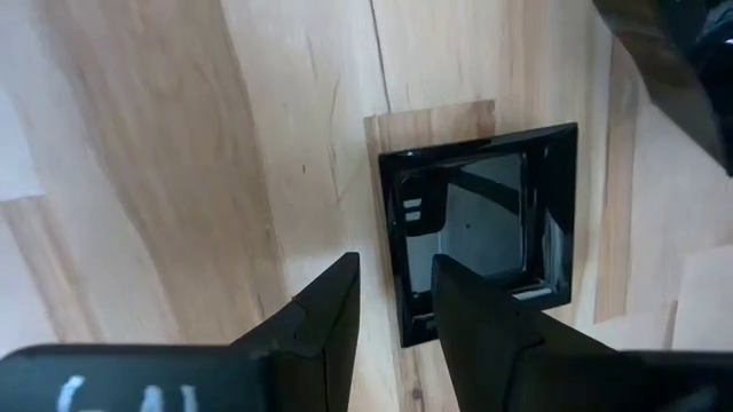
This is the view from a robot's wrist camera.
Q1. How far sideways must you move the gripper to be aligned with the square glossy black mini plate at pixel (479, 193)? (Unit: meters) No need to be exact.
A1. right: 0.03 meters

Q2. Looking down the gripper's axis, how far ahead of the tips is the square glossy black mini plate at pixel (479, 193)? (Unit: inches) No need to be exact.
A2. roughly 1 inch

